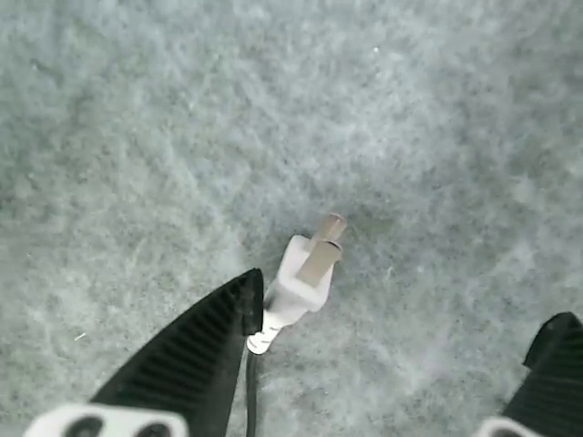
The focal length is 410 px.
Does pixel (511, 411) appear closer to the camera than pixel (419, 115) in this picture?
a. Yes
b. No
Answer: a
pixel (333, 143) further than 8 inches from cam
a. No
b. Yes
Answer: a
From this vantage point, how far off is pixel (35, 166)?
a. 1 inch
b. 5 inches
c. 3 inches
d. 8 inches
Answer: b
